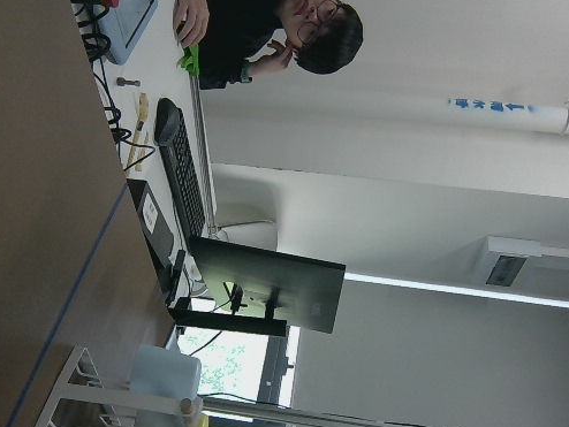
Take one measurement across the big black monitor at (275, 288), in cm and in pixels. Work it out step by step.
Real size ≈ 31.1 cm
Edge pixels: (202, 274), (338, 301)
Size in pixels = sqrt((338 - 202)^2 + (301 - 274)^2) = 139 px
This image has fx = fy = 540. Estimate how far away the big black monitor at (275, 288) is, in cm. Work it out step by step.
Depth = focal length * real size / size in pixels = 540 * 31.1 / 139 = 120.8 cm
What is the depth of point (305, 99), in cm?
253.5
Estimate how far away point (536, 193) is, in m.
2.289
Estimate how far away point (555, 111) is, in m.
2.346
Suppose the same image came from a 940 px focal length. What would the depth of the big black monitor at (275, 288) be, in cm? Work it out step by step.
Depth = focal length * real size / size in pixels = 940 * 31.1 / 139 = 210.3 cm
